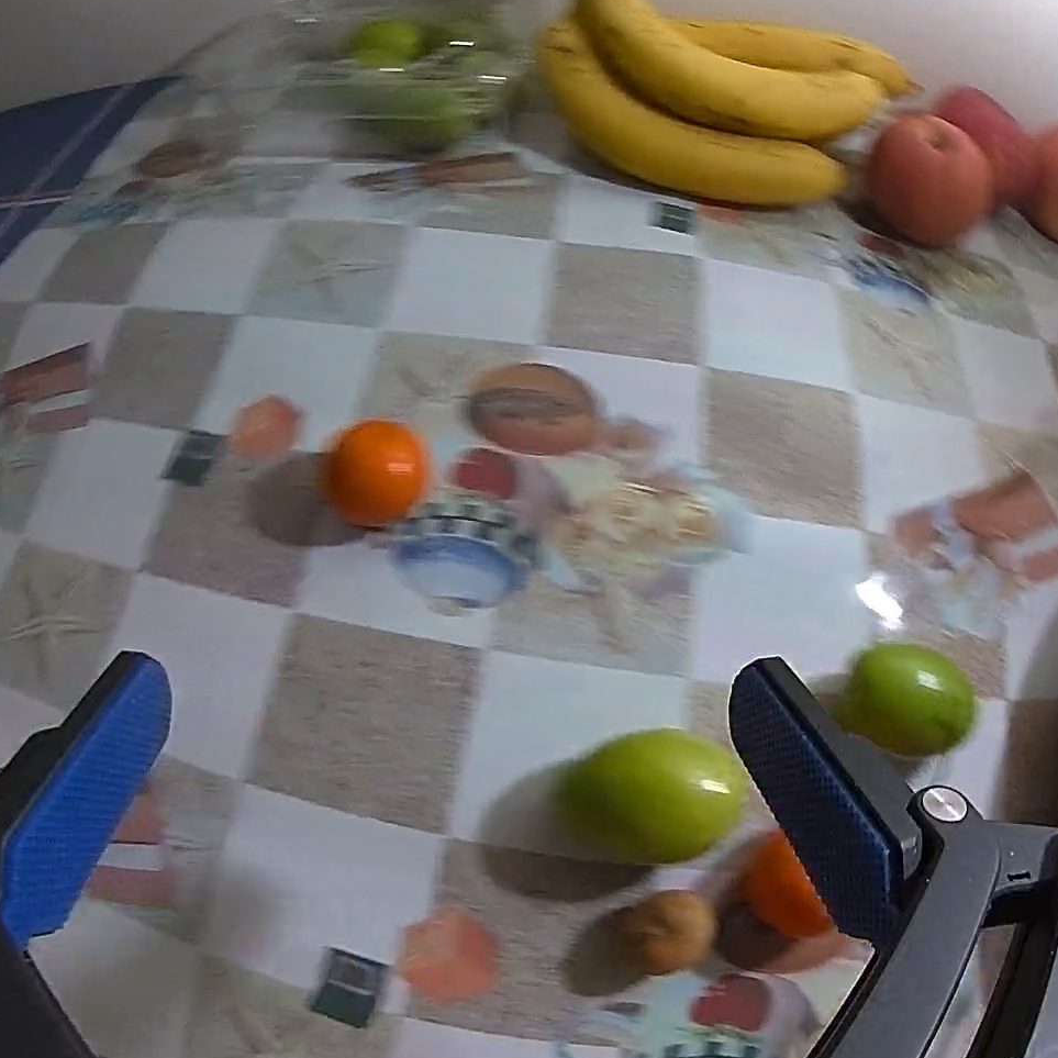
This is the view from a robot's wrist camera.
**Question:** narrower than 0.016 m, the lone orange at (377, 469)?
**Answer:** Nope

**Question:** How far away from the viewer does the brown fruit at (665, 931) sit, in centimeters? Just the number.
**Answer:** 14.0

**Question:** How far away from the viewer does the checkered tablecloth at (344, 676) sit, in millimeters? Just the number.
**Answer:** 207

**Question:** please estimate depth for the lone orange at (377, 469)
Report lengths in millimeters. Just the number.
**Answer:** 211

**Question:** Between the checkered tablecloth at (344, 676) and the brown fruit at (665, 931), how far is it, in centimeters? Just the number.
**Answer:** 12.5

